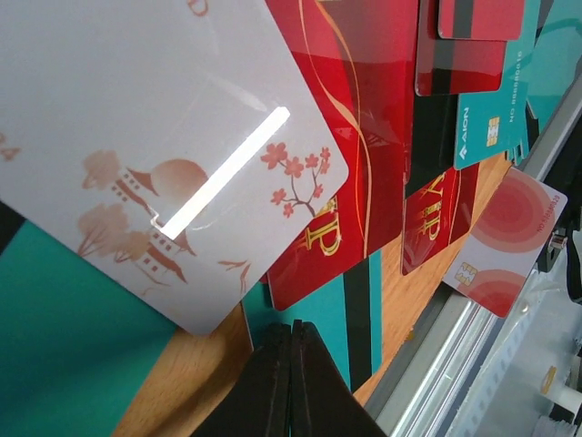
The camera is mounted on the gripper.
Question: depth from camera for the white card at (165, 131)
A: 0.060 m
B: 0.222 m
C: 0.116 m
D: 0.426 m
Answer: A

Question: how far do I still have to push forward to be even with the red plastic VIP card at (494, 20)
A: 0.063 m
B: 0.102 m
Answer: A

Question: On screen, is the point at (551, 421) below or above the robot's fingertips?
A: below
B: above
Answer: A

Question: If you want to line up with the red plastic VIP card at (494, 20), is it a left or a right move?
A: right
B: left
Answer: A

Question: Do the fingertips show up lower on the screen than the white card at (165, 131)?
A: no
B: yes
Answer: B

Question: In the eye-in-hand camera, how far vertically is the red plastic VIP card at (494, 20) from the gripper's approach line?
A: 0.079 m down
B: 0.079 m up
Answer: B

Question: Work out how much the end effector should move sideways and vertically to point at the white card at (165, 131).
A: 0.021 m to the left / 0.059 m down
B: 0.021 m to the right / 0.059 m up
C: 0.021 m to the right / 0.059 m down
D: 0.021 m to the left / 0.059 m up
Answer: D

